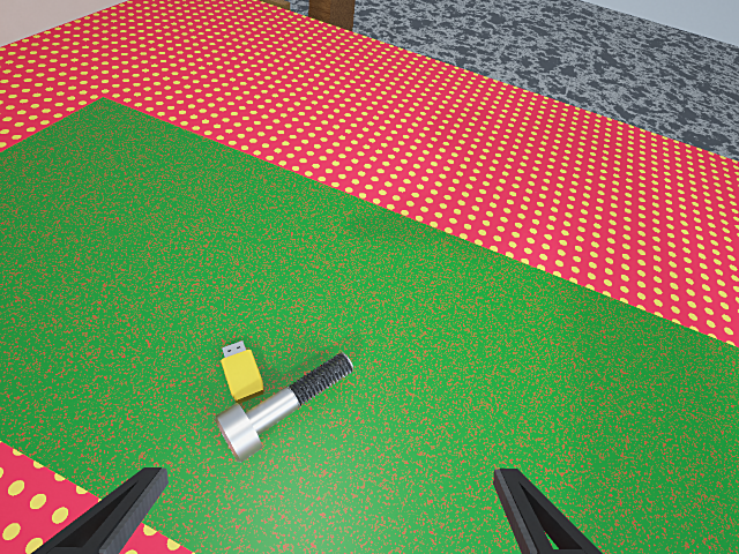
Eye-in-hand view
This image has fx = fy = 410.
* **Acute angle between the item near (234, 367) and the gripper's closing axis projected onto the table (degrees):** 63°
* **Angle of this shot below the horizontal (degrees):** 52°
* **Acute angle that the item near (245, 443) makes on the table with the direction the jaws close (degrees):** 38°
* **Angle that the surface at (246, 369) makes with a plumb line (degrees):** 90°
